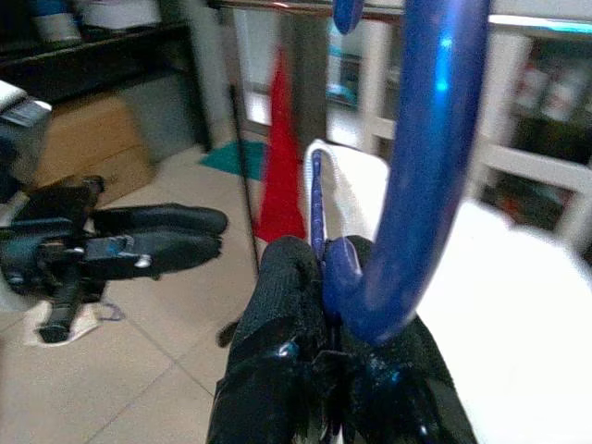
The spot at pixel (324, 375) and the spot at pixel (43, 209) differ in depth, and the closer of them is the spot at pixel (324, 375).
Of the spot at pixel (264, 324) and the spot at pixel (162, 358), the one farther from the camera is the spot at pixel (162, 358).
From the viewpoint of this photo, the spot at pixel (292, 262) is 8.0 cm away.
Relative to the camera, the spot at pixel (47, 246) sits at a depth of 17.9 cm.
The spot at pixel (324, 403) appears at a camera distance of 6.2 cm.
